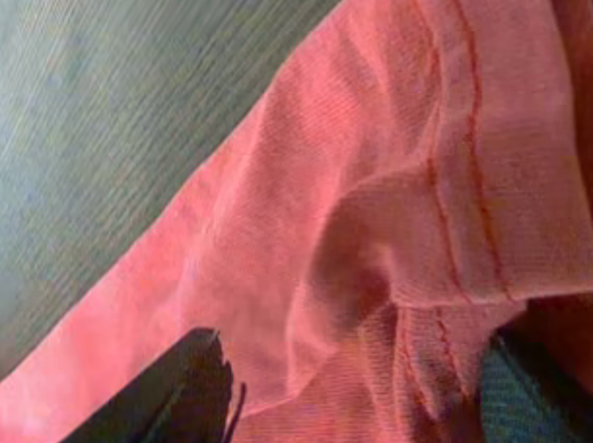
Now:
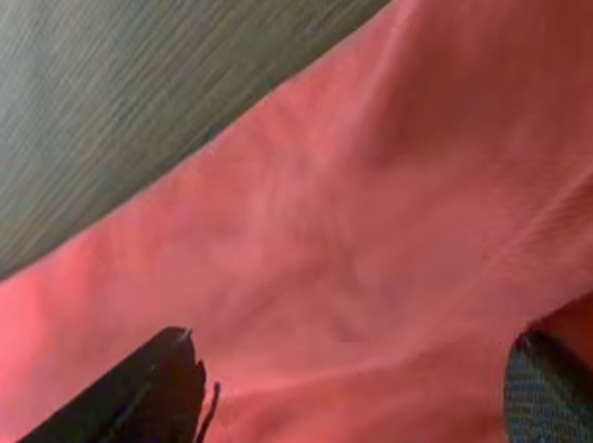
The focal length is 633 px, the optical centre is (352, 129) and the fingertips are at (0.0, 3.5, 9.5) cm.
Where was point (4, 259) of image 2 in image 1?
[22, 341]
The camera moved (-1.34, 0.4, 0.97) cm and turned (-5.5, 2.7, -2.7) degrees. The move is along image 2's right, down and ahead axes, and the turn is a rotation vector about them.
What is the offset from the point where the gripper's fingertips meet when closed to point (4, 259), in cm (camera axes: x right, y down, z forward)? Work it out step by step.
Match in image 1: (22, 341)
Lens distortion: small
Without the rotation = (22, 341) rotated by (5.5, -2.7, 2.7) degrees = (-16, 264)
Disparity in x = -16 - 4 = -20 px
Pixels from centre = -16 - 352 = -368 px
Depth = (focal length * move right - pixels from centre * move ahead) / disparity = (633 * (-1.34) - (-368) * 0.97) / (-20) = (-848.22 - (-356.96)) / (-20) = -491.26 / (-20) = 24.6 cm
Right of the camera = (x - centre x) * depth / focal length = (4 - 352) * 24.6 / 633 = -13.5 cm
Down from the camera = (y - centre y) * depth / focal length = (259 - 129) * 24.6 / 633 = 5.1 cm
Offset = (right, down, depth) - fingertips = (-13.5, 5.1, 24.6) - (0.0, 3.5, 9.5) = (-13.5, 1.6, 15.1) cm
Between the fingers? no
